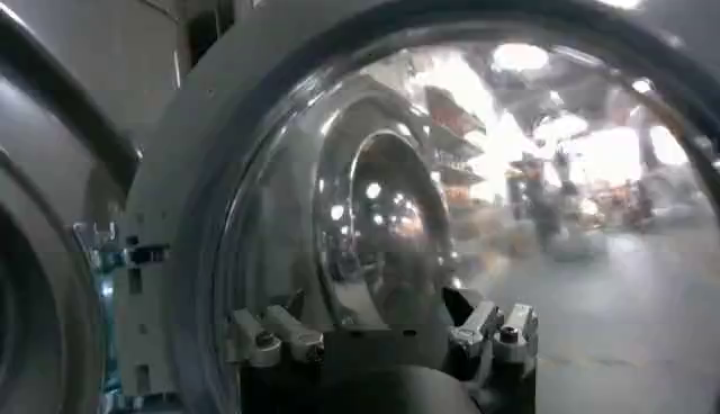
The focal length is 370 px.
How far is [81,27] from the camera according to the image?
0.32 metres

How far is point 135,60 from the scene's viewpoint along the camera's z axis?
365 mm

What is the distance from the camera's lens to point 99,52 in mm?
332

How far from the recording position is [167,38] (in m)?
0.41

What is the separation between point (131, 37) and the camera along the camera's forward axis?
14.43 inches

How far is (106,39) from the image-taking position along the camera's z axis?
1.118 feet

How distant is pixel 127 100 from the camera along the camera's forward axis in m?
0.34

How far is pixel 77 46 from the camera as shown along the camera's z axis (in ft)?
1.03

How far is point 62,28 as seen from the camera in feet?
1.01
